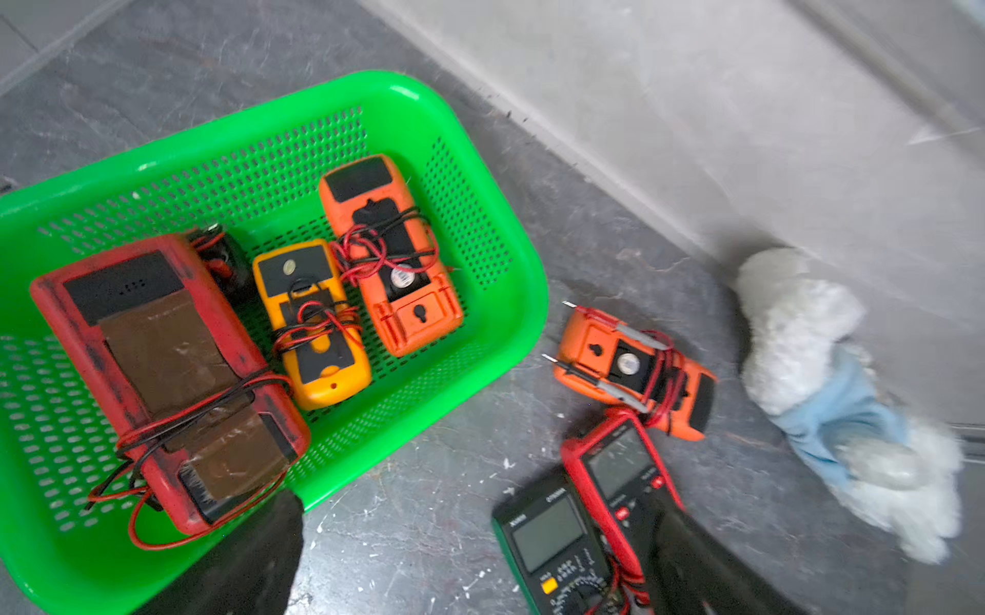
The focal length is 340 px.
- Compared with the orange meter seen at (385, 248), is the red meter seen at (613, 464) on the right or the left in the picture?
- right
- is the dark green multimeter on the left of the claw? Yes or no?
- no
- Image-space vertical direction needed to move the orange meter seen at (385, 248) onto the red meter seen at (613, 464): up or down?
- down
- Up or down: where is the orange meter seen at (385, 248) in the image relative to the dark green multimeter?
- up
